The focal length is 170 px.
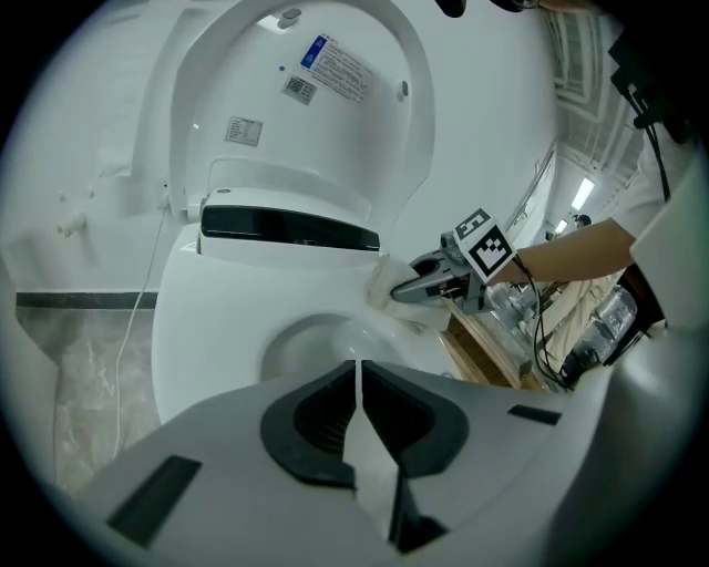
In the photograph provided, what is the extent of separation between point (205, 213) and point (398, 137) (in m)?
0.387

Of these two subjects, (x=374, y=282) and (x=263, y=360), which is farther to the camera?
(x=374, y=282)

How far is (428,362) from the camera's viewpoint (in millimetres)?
237

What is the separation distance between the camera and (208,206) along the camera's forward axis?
6.02 inches

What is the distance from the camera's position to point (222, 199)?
172 millimetres

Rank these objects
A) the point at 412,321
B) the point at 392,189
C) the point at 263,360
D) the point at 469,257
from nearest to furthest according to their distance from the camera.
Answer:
the point at 263,360, the point at 469,257, the point at 412,321, the point at 392,189

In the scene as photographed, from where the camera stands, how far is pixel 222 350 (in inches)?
4.81

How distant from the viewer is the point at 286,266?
0.216 metres

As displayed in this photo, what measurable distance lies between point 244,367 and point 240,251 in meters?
0.130

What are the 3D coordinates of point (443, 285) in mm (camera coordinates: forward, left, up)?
(235, -134, -5)

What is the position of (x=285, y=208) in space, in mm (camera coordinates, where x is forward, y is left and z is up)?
(214, 99, 104)

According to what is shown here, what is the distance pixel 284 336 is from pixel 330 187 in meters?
0.267

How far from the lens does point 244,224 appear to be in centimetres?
17.6

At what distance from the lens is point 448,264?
235 mm

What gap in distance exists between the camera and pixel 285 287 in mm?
206

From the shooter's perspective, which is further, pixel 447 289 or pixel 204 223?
pixel 447 289

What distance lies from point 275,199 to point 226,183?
0.266ft

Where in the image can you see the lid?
[334, 122]
